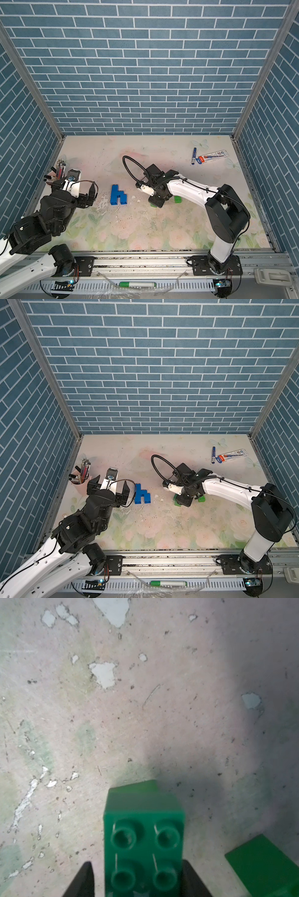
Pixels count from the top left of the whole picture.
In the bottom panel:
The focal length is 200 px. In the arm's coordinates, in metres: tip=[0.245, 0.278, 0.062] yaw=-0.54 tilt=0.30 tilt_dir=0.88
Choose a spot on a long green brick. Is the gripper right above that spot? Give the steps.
Long green brick: pixel (143, 842)
Where the gripper would land: (131, 869)
Gap right in the picture ≈ 0.004 m
Gap up in the picture ≈ 0.021 m
Picture right, in the arm's axes = (cos(yaw), sin(yaw)) = (cos(-0.54), sin(-0.54)) = (0.858, -0.514)
Picture up, in the arm's axes = (-sin(yaw), cos(yaw)) = (0.514, 0.858)
Move = gap right × picture right + gap up × picture up = 0.004 × (0.858, -0.514) + 0.021 × (0.514, 0.858) = (0.014, 0.016) m
Goal = tip + move = (0.245, 0.278) + (0.014, 0.016) = (0.259, 0.294) m
Distance to move = √(0.014² + 0.016²) = 0.021 m
Lined up (within 0.02 m)? 0.021 ≥ 0.02, so no
